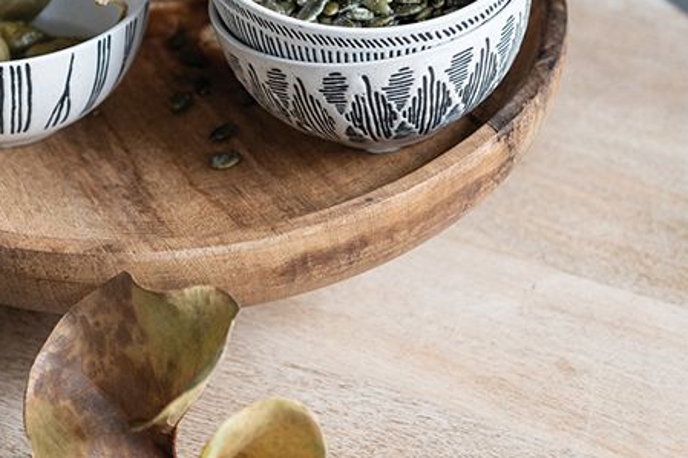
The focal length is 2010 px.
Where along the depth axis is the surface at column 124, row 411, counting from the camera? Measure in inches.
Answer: 25.1 in
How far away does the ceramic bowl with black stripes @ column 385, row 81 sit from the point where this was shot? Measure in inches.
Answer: 26.7 in
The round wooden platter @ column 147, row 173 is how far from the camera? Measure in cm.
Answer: 72.7 cm
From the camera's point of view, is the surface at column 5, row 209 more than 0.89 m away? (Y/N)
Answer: N
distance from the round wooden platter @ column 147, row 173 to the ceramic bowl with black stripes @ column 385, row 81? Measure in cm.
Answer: 10.1 cm
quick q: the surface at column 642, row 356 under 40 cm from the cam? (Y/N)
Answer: N
